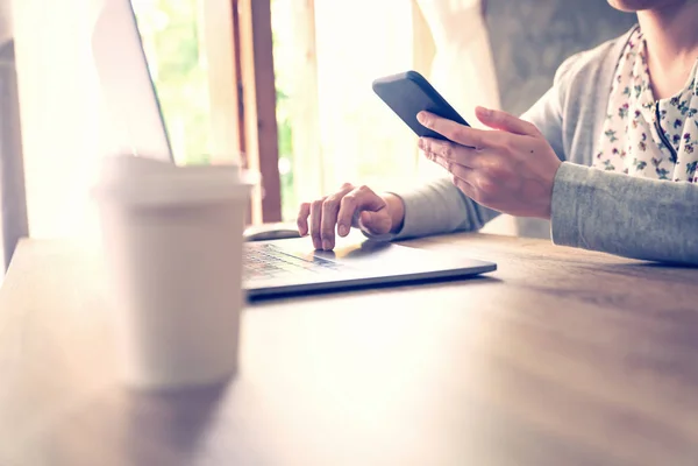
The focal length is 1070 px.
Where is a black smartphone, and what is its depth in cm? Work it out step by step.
Location: (414, 100)
Endpoints: (376, 79), (469, 125)
Size in the image = sqrt((469 - 376)**2 + (125 - 79)**2) = 104 px
Physical size ~ 9.7 cm
Distance from the camera = focal length * physical size / size in the image = 1070 * 9.7 / 104 = 99.8 cm
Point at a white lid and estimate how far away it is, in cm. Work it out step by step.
Location: (169, 182)
Endpoints: (98, 181), (256, 183)
Size in the image = sqrt((256 - 98)**2 + (183 - 181)**2) = 158 px
Physical size ~ 8.9 cm
Distance from the camera = focal length * physical size / size in the image = 1070 * 8.9 / 158 = 60.3 cm
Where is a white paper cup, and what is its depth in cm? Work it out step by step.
Location: (173, 268)
Endpoints: (164, 163), (183, 387)
Size in the image = sqrt((183 - 164)**2 + (387 - 163)**2) = 225 px
Physical size ~ 12.9 cm
Distance from the camera = focal length * physical size / size in the image = 1070 * 12.9 / 225 = 61.3 cm
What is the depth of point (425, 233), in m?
1.239
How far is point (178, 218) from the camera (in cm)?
60.6
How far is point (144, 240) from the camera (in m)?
0.608
